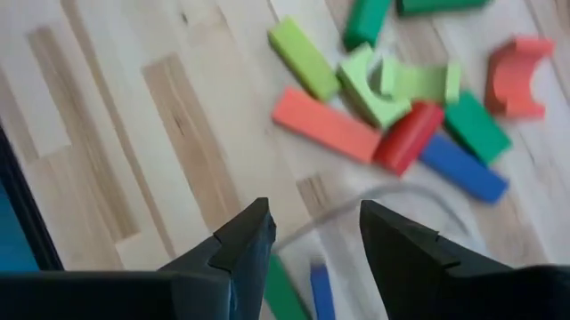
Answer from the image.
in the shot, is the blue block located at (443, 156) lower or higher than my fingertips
The blue block located at (443, 156) is higher in the shot.
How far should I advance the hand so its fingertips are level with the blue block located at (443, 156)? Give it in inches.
5.0 in from the fingertips.
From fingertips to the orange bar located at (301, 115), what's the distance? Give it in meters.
0.142 m in a straight line.
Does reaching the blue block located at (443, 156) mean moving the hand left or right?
That's right.
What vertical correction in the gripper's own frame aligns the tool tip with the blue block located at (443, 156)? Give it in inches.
The gripper should go 1.0 in down.
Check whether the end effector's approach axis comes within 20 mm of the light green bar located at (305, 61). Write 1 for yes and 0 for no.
0
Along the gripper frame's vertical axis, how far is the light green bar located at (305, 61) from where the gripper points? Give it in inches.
Shift 1.9 in up.
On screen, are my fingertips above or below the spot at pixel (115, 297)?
In the image, the fingertips are above the spot at pixel (115, 297).
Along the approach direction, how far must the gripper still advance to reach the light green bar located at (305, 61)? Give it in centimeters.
15.8 cm in the pointing direction.
